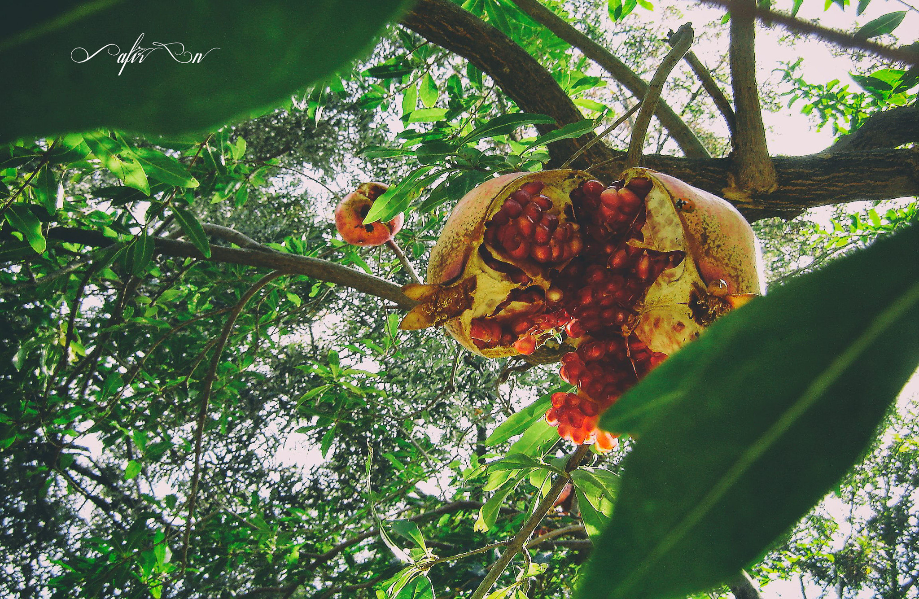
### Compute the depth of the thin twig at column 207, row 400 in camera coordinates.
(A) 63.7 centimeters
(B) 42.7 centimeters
B

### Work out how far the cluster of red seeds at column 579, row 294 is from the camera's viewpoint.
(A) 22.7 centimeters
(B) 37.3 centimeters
A

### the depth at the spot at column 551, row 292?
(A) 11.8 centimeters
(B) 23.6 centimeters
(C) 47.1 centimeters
B

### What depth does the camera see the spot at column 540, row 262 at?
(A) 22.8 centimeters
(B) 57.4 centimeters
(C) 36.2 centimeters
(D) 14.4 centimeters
A

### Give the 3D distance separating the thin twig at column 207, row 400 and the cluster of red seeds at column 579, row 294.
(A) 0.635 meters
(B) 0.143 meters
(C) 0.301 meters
C

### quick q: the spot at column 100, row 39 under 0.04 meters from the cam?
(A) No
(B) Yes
A

